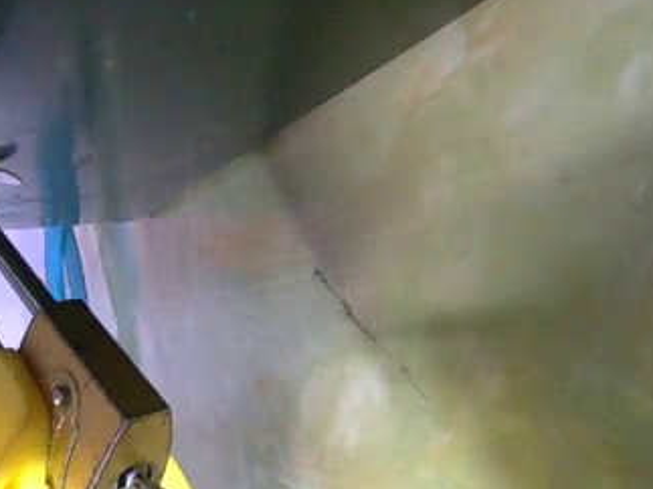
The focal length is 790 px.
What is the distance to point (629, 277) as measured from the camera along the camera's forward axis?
3.05 inches

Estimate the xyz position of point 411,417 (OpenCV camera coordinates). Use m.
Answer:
(0.012, 0.025, 0.116)

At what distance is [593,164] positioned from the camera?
3.18 inches

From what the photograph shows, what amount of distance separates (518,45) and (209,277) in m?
0.13

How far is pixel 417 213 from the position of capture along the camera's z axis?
111 millimetres

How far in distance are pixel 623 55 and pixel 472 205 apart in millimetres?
28

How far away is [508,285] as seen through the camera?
9.4 cm

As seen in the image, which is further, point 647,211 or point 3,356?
point 3,356

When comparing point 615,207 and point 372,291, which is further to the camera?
point 372,291

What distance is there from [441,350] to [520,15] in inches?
1.73

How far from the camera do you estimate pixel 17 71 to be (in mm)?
93

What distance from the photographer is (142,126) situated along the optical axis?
0.13 metres

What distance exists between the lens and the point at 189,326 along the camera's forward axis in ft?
0.73

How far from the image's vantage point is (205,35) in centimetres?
9.1

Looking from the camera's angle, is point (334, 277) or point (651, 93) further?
point (334, 277)

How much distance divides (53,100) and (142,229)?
6.49 inches

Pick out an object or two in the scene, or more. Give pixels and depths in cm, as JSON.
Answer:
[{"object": "brass padlock", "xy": [94, 429], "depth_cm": 10.2}]

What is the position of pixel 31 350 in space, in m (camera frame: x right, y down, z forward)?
(-0.044, 0.016, 0.112)
